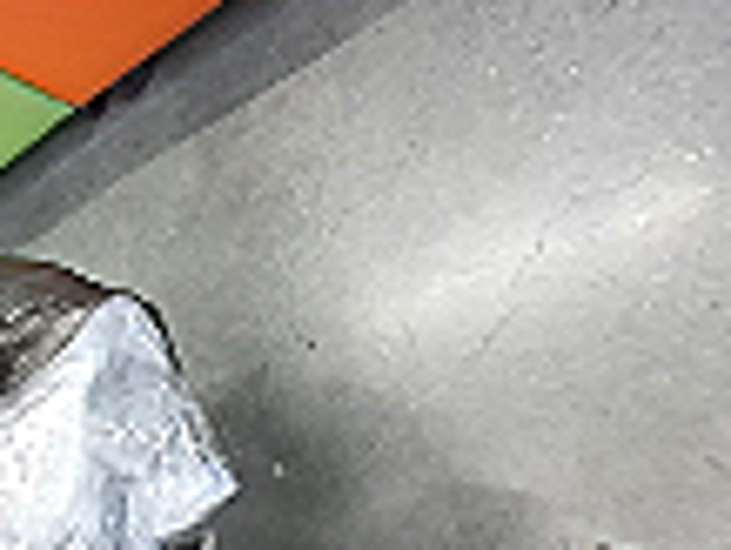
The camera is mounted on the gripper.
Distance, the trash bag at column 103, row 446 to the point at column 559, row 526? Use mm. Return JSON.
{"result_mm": 445}
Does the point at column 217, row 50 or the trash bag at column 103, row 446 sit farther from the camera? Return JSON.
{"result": "point at column 217, row 50"}
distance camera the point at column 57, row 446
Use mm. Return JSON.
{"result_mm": 471}
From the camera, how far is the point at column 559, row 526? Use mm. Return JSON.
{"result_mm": 619}
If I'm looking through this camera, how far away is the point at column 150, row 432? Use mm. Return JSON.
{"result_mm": 498}
